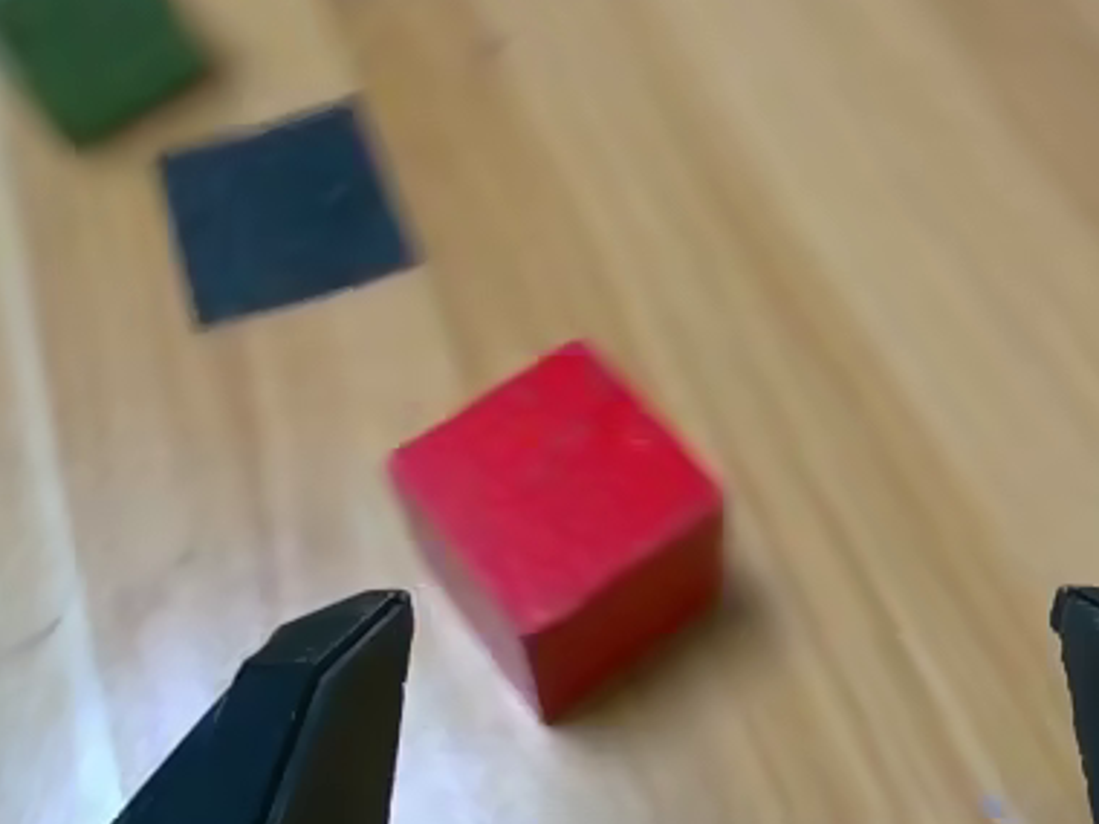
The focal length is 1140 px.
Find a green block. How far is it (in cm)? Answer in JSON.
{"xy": [59, 1], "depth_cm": 23.4}
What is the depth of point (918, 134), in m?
0.26
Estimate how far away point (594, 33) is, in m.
0.27
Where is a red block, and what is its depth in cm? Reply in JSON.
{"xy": [562, 524], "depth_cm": 16.9}
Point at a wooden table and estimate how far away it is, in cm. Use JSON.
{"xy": [1097, 209], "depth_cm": 24.7}
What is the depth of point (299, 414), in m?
0.22
